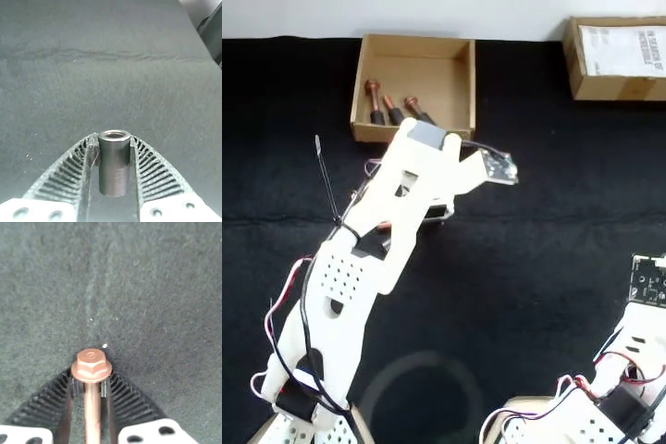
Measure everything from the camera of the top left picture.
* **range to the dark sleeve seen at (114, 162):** 12.5 centimetres
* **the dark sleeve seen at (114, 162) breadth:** 1.8 centimetres
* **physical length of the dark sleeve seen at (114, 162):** 4.2 centimetres
